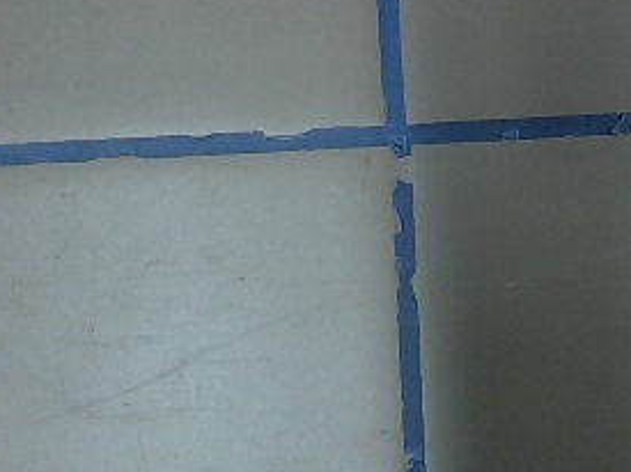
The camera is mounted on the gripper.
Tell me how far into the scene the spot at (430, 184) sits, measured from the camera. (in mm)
Roughly 499 mm from the viewpoint.
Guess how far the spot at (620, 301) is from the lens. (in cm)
The depth is 50.2 cm.
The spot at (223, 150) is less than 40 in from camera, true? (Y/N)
Y
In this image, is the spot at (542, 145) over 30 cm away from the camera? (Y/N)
Y
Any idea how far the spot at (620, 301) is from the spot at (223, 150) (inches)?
Roughly 7.9 in.
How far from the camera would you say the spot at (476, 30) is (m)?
Estimated at 0.487 m.
